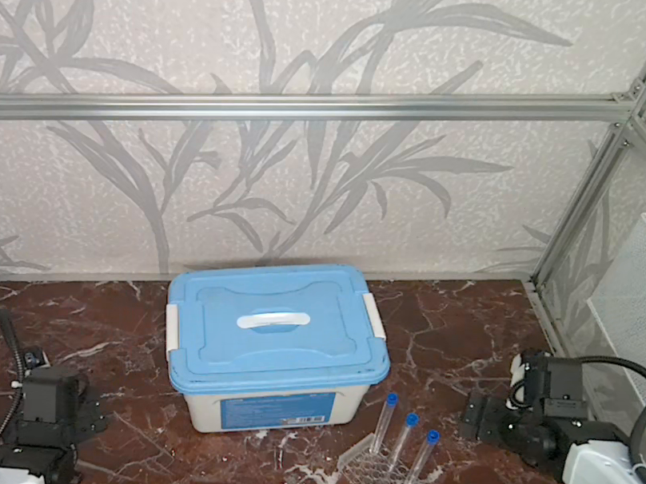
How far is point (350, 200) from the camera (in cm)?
114.4
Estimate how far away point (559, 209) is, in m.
1.16
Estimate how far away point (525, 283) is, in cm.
125.7
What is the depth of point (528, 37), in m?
0.91
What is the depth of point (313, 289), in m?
0.98
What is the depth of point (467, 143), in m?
1.05
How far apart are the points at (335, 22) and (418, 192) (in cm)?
37.2
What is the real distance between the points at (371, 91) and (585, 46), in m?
0.33
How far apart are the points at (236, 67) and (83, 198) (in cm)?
38.6
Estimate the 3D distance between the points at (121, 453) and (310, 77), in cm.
69.2
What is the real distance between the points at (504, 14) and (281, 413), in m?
0.69
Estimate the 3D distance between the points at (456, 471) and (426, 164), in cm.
54.8
